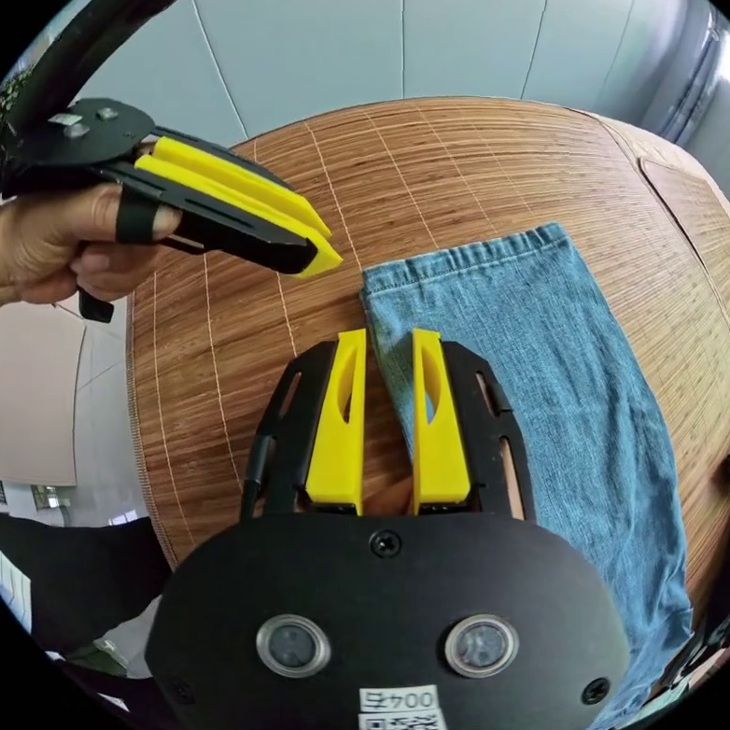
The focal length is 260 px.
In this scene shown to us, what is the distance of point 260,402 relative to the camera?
198 mm

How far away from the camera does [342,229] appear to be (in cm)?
21.8

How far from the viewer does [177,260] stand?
23.2cm

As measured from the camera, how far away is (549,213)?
0.684 ft

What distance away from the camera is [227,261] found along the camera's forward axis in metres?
0.22

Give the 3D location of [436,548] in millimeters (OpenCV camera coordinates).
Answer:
(14, 38, 45)

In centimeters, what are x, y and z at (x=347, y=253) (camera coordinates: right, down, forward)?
(-1.6, -9.6, 21.3)

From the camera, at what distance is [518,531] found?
4.5 centimetres

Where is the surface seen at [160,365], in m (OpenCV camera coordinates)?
(-0.207, 0.004, 0.219)

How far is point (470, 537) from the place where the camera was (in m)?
0.05

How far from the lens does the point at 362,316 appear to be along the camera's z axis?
0.667 feet

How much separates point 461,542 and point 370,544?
0.063 ft

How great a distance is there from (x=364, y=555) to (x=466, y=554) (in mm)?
21

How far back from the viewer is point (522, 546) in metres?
0.04

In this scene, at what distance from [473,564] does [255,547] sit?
0.152 feet
